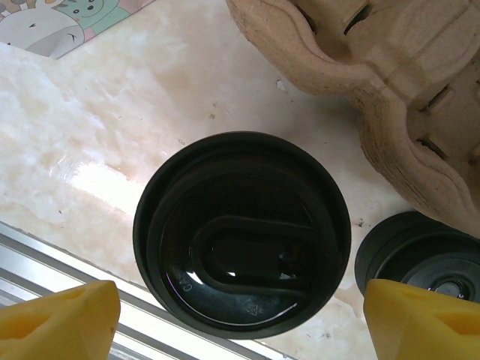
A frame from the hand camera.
[request] Imagine someone sliding the loose black lid @ 415,259 over to the takeout coffee @ 241,233. Right or left, in the image?
[reply] Left.
[request] How should the gripper move sideways to get away from the pulp carrier @ 389,90: to the left or to the right?
[reply] Left.
[request] The takeout coffee @ 241,233 stays put while the loose black lid @ 415,259 is moved to it. Is that move closer to the camera or farther from the camera?
[reply] Closer.
[request] Vertically in the image, from the pulp carrier @ 389,90 to the loose black lid @ 415,259: up or down?
[reply] Down.
[request] Going by the picture alone, is the takeout coffee @ 241,233 up or down from the pulp carrier @ 389,90? One word.
[reply] Down.
[request] Moving the gripper 3 centimeters ahead, are its fingertips carried past the pulp carrier @ 389,90?
[reply] Nope.
